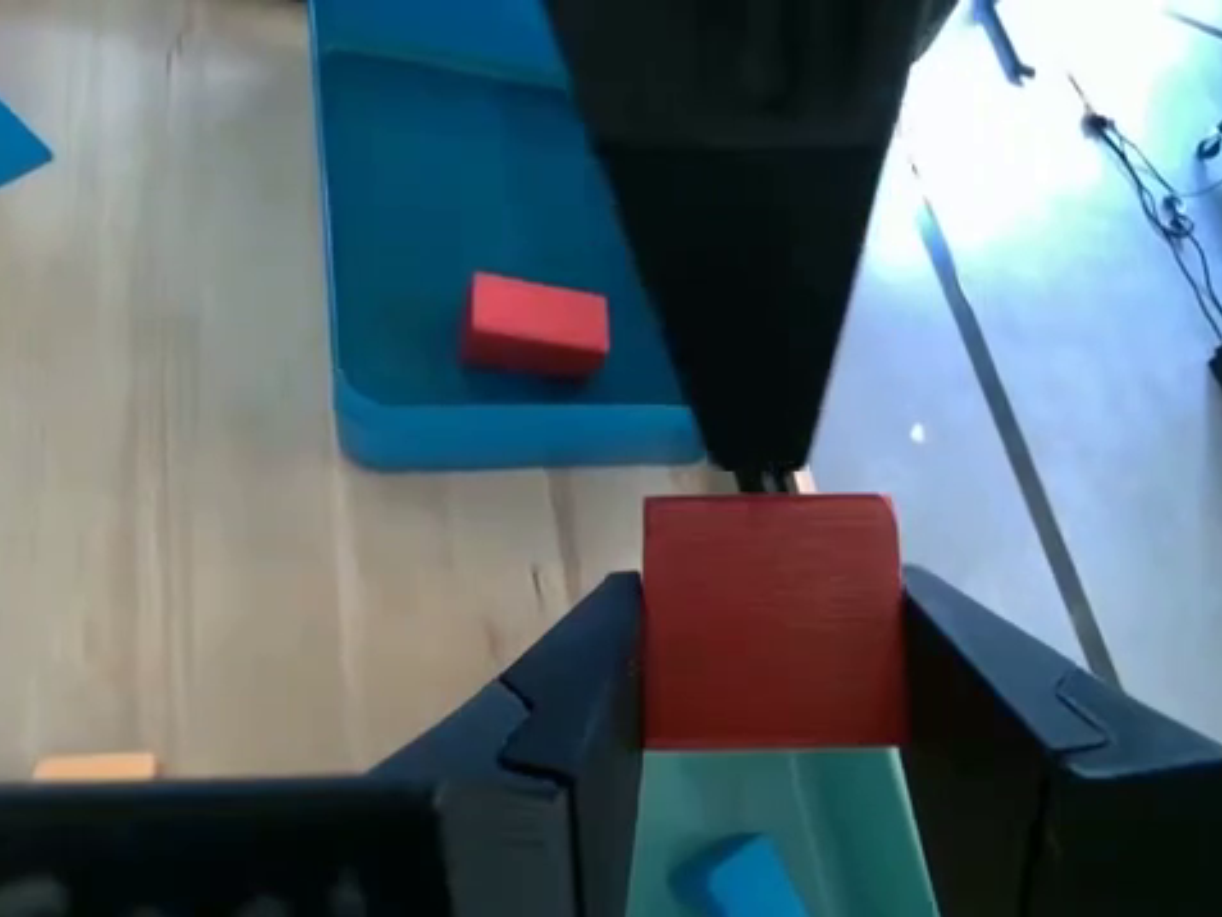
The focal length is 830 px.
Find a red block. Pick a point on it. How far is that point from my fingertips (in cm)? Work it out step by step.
Where the fingertips would meet: pixel (763, 605), depth ≈ 10.9 cm
Red block: pixel (772, 567), depth ≈ 9.7 cm
Ahead = object depth − fingertip depth = 9.7 − 10.9 = -1.2 cm
Right of the fingertips ≈ 0.0 cm
Down from the fingertips ≈ -0.6 cm
Straight-line distance = √(ahead² + right² + down²) = √((-1.2)² + 0.0² + (-0.6)²) = 1.3 cm
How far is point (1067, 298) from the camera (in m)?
2.301
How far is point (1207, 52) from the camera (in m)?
3.715
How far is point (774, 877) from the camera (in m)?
0.295
